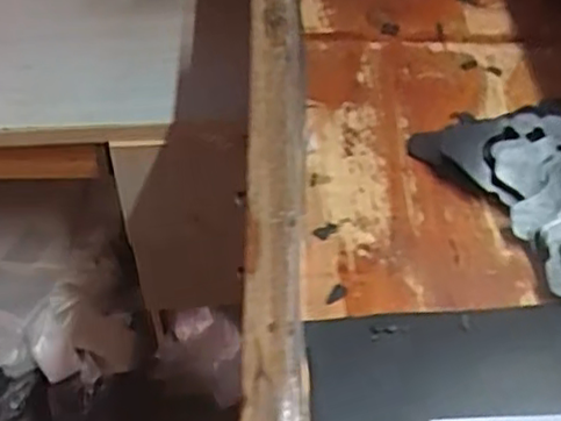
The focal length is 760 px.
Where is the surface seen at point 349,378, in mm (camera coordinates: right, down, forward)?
(41, 99, 451)

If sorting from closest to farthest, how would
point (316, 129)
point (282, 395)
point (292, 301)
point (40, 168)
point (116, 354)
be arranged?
point (282, 395) → point (292, 301) → point (316, 129) → point (40, 168) → point (116, 354)

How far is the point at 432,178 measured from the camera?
55.8cm

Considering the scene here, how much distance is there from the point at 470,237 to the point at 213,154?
0.459m

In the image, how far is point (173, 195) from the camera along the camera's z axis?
975mm

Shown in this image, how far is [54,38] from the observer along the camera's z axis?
1023 mm

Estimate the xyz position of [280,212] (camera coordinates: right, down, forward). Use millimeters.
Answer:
(0, 1, 500)

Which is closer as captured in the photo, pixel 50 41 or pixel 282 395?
pixel 282 395

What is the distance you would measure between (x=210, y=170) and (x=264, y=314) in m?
0.499

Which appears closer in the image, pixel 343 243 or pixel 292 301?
pixel 292 301

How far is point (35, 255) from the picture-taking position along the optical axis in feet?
4.324

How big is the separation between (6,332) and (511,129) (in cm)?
96.5

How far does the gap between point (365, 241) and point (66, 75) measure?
607mm

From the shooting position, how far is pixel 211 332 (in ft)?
4.107

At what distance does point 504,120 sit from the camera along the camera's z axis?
1.826ft

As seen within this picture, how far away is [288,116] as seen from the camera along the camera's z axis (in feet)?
1.844

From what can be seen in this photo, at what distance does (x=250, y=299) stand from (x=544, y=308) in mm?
183

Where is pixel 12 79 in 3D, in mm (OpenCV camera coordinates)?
(-347, -169, 999)

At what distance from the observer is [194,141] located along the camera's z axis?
89.0cm

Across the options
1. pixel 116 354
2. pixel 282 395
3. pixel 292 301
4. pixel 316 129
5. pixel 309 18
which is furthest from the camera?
pixel 116 354

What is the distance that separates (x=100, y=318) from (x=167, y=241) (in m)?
0.311

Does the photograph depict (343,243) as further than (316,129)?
No

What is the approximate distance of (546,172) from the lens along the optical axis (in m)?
0.518
